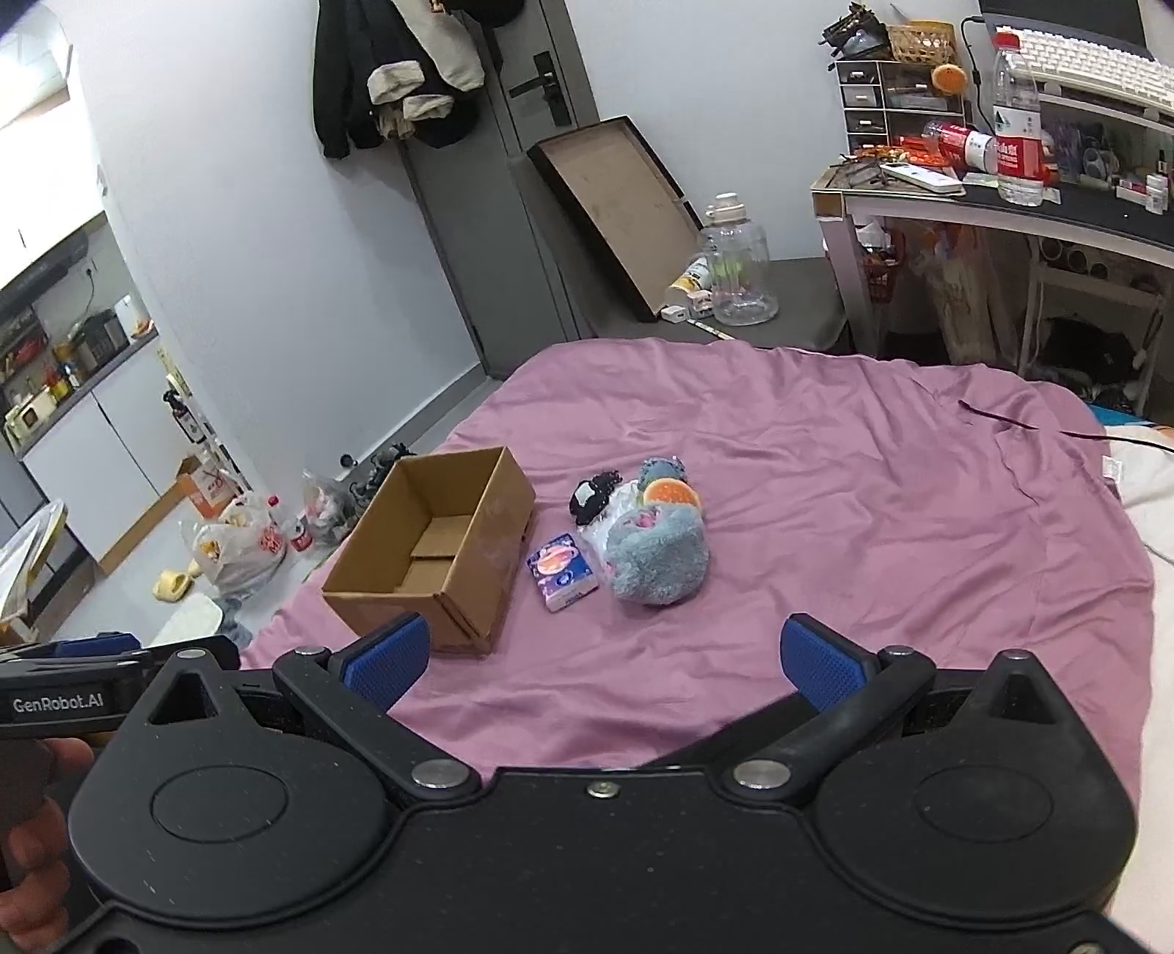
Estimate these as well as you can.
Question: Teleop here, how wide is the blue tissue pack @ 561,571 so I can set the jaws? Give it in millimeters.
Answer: roughly 51 mm

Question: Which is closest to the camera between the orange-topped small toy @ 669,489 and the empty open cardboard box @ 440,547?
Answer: The orange-topped small toy is in front.

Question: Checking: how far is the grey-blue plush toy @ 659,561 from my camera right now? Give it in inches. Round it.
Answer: Close to 17 in.

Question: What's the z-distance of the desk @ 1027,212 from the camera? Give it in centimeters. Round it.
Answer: Roughly 42 cm.

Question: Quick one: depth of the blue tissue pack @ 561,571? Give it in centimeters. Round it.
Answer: The depth is 49 cm.

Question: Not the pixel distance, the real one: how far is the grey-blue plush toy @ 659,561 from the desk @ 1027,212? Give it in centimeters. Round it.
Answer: It comes to 57 cm.

